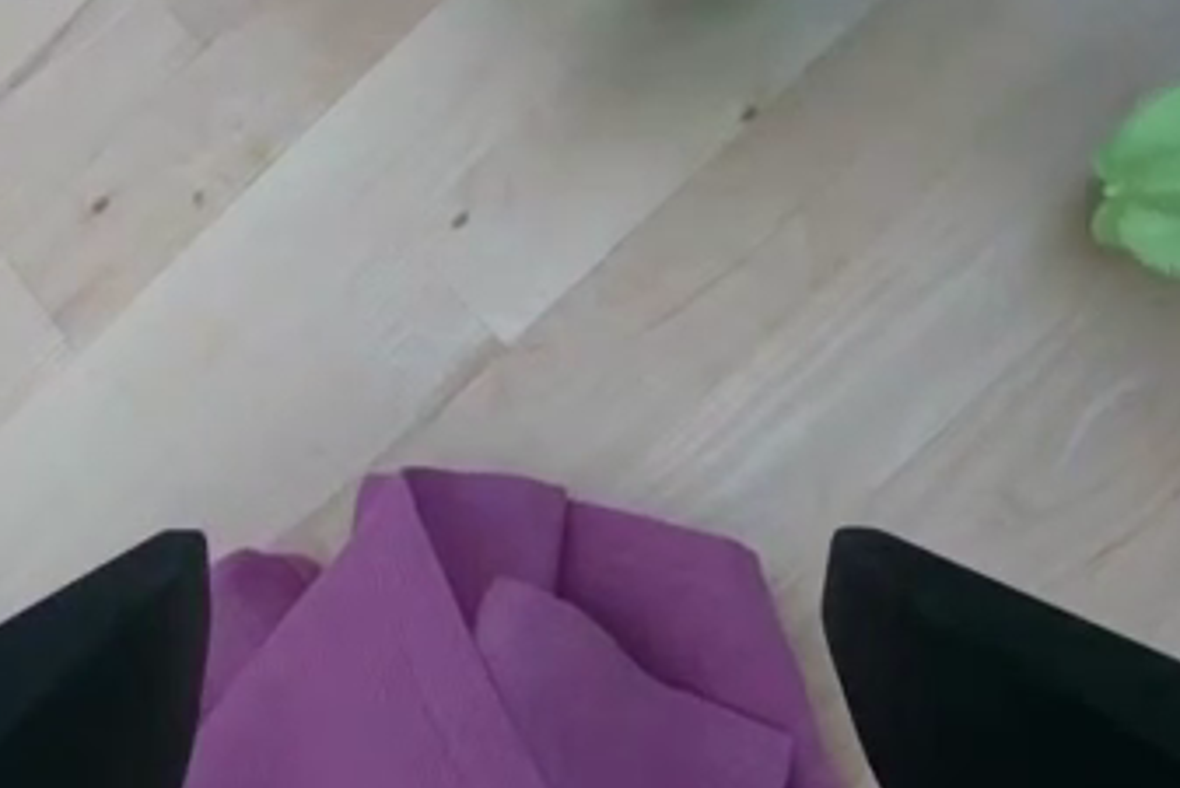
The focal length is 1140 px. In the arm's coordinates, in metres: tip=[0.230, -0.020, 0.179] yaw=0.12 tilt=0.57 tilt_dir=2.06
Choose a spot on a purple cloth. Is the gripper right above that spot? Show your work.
Purple cloth: pixel (498, 751)
Where the gripper would land: (630, 594)
Gap right in the image ≈ -0.025 m
Gap up in the image ≈ -0.031 m
Image right, in the arm's axes = (cos(yaw), sin(yaw)) = (cos(0.12), sin(0.12)) = (0.993, 0.120)
Image up, in the arm's axes = (-sin(yaw), cos(yaw)) = (-0.120, 0.993)
Move = gap right * image right + gap up * image up = -0.025 * (0.993, 0.120) + (-0.031) * (-0.120, 0.993) = (-0.021, -0.034) m
Target = tip + move = (0.230, -0.020) + (-0.021, -0.034) = (0.209, -0.054) m
Length of the move = sqrt((-0.021)^2 + (-0.034)^2) = 0.040 m
Lined up (within 0.02 m)? 0.040 >= 0.02, so no
